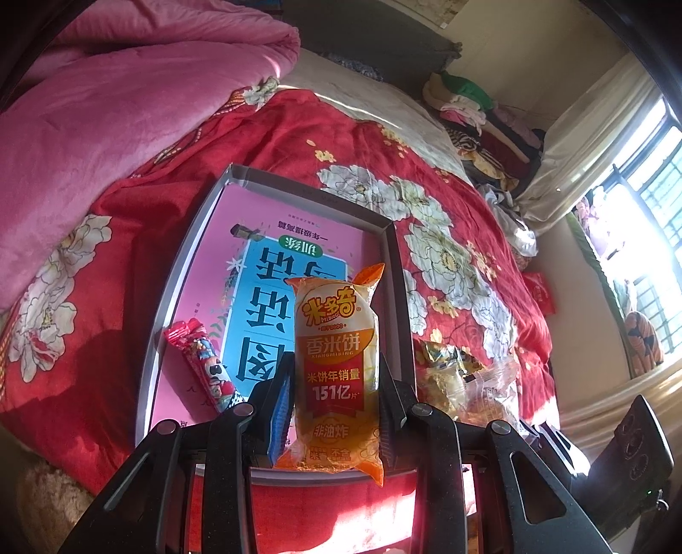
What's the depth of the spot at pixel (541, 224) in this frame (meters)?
It's roughly 1.327 m from the lens.

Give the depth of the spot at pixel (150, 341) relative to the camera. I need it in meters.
It's 0.150 m away.

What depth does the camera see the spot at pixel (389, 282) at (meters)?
It's about 0.309 m away.

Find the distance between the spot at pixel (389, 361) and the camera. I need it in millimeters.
Around 266 mm.

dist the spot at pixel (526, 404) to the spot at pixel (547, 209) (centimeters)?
approx 163.9 cm

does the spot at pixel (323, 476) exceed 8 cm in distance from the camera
Yep

